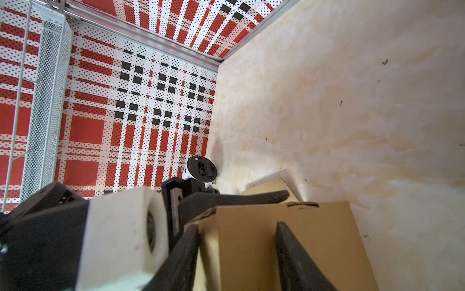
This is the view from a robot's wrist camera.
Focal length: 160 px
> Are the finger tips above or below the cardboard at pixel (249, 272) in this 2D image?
above
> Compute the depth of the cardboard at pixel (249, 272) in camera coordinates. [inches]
3
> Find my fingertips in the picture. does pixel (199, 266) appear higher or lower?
lower
